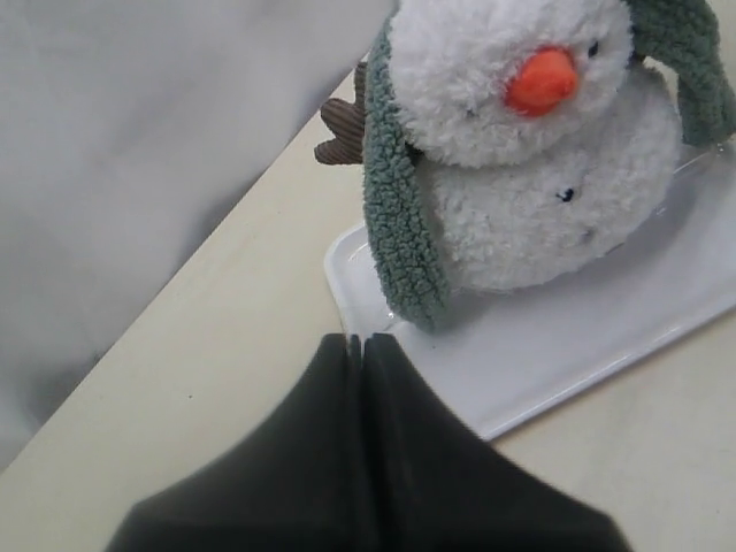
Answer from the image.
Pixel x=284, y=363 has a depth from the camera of 38 centimetres.
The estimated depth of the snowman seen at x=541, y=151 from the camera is 28 centimetres.
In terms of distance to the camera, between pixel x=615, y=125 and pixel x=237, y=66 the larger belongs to pixel x=237, y=66.
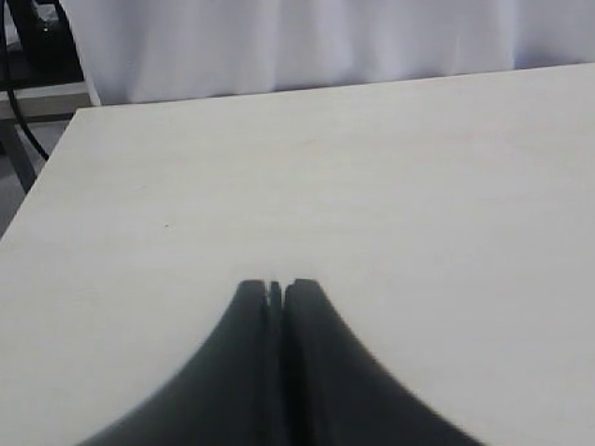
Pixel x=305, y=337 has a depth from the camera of 9 centimetres.
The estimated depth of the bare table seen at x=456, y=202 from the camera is 48 centimetres.
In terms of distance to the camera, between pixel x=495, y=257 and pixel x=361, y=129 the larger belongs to pixel x=361, y=129.
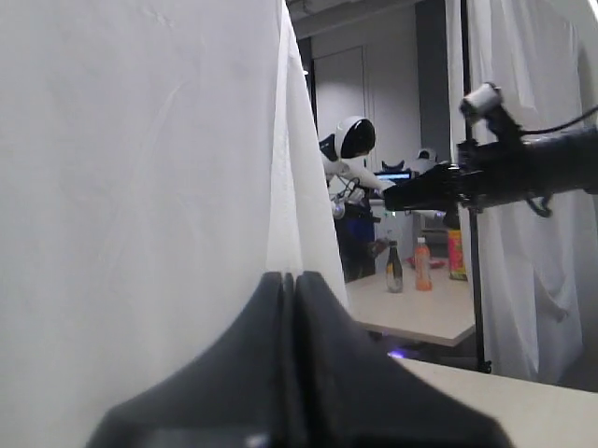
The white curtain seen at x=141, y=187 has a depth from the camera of 88 centimetres.
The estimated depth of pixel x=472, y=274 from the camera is 137 centimetres.
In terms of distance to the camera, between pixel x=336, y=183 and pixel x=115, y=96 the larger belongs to pixel x=336, y=183.
